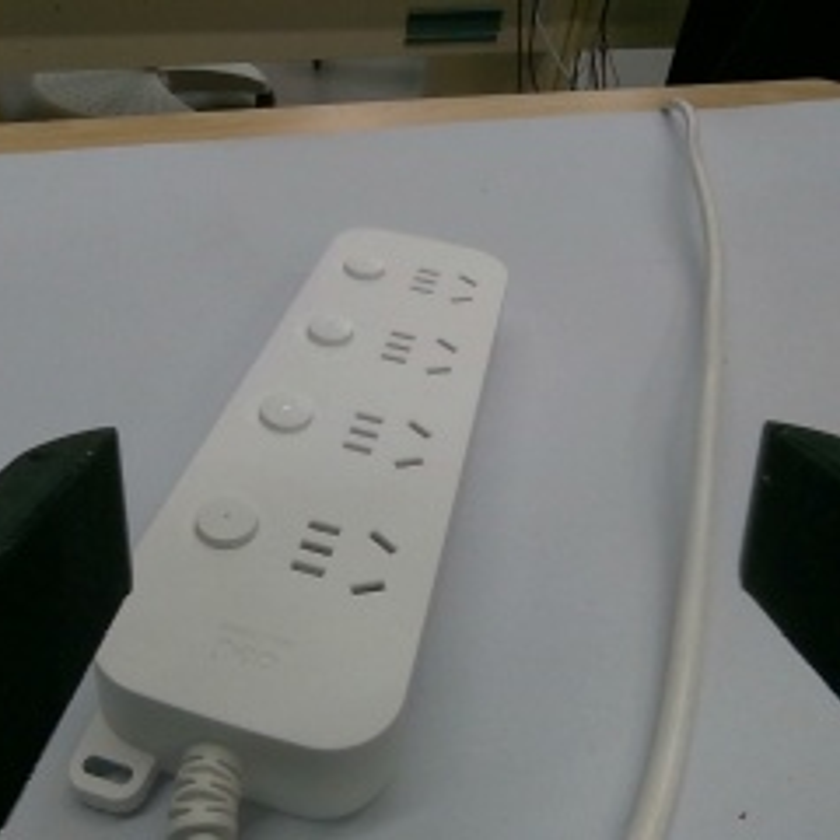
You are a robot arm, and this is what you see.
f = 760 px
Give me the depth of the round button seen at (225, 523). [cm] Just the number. 17.6
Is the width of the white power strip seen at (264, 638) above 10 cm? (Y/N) N
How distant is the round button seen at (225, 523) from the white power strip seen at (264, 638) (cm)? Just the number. 3.0
